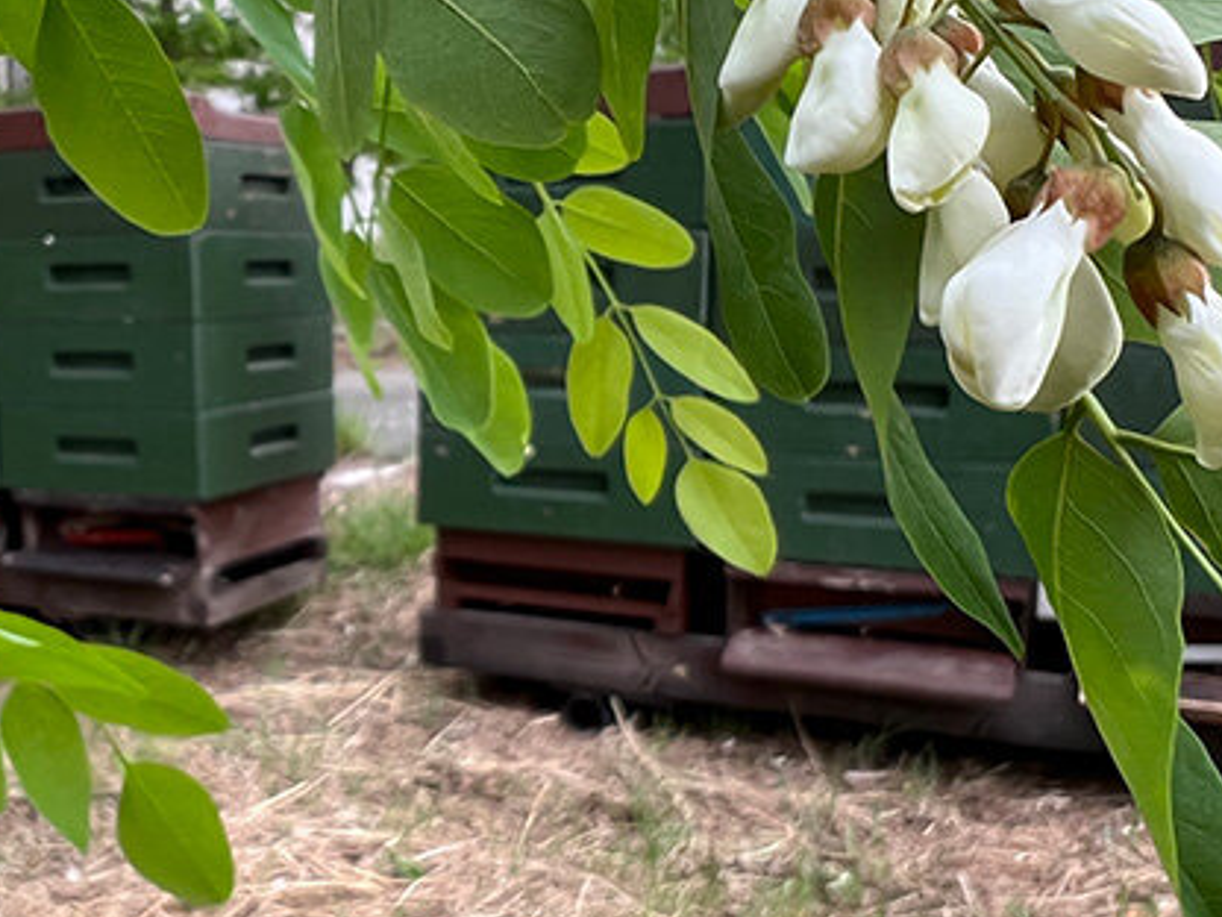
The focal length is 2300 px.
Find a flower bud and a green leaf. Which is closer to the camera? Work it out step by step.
Flower bud: pixel (1103, 24), depth ≈ 20.8 cm
Green leaf: pixel (1108, 609), depth ≈ 23.7 cm
Compare the depths: 20.8 < 23.7
Answer: flower bud
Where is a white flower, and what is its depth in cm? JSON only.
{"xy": [1014, 307], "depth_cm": 20.0}
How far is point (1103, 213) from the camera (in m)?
0.203
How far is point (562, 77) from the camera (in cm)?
25.6
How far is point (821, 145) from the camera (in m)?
0.212
